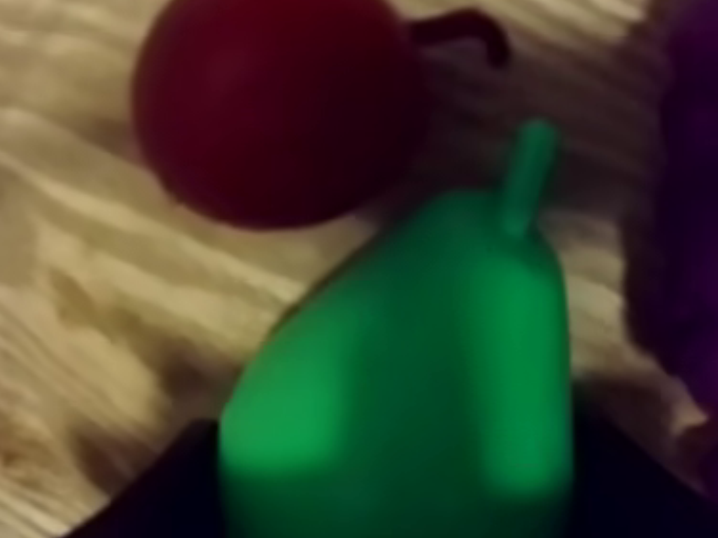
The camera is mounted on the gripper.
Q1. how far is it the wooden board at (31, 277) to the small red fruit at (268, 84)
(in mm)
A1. 106 mm

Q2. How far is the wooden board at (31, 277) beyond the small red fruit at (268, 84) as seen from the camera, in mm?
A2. 72 mm

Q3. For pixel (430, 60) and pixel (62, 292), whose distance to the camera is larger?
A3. pixel (62, 292)

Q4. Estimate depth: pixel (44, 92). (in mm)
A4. 165 mm

